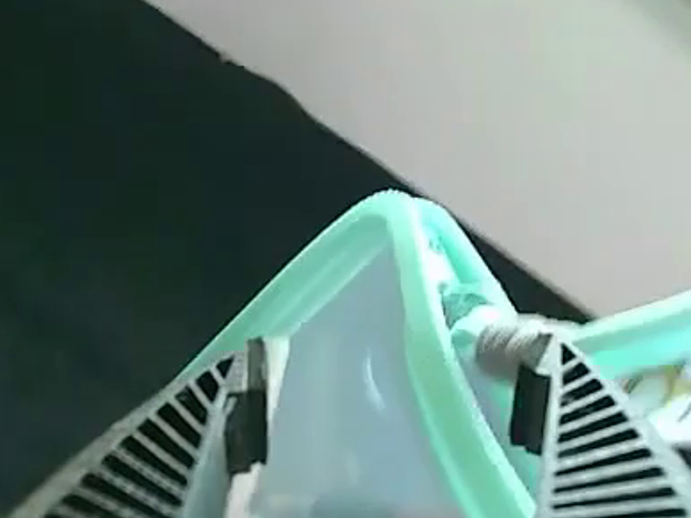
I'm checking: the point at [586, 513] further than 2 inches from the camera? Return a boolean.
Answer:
true
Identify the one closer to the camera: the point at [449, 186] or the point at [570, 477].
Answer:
point at [570, 477]
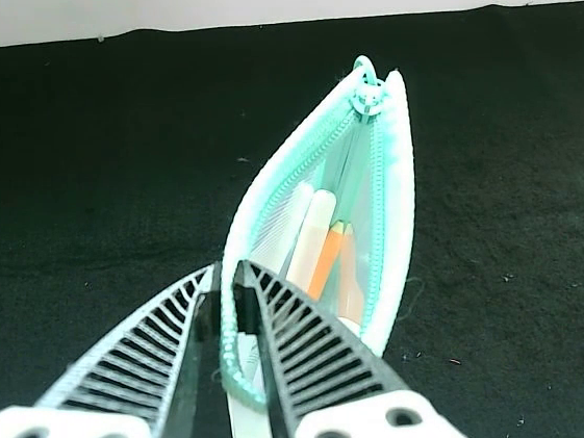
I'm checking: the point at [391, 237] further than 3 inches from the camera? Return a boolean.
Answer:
true
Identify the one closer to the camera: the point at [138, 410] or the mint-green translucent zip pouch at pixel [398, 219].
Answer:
point at [138, 410]
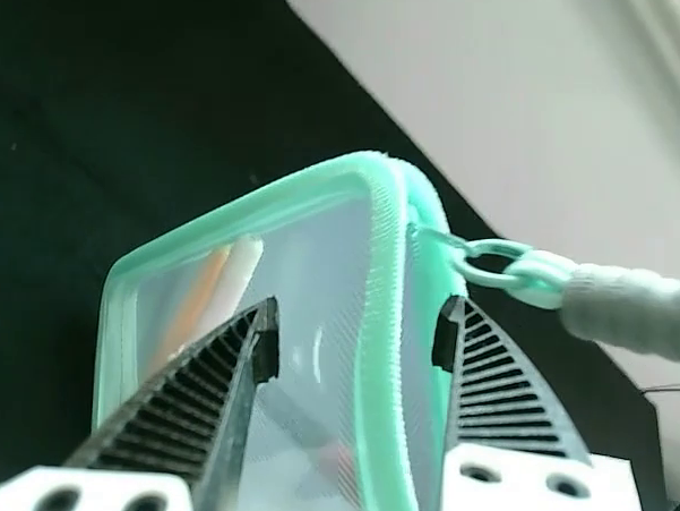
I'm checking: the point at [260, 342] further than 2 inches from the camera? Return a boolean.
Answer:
true
